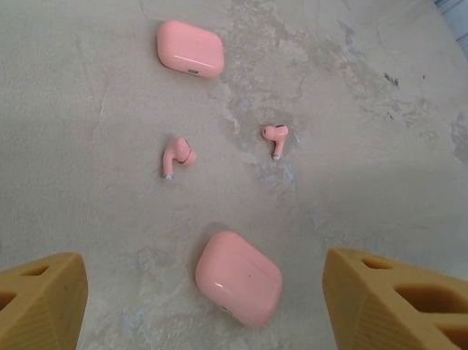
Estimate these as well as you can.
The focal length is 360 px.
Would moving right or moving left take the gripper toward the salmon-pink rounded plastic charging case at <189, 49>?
left
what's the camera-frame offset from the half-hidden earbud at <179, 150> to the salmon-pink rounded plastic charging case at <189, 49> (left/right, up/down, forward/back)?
right: 6 millimeters, then up: 80 millimeters, then forward: 38 millimeters
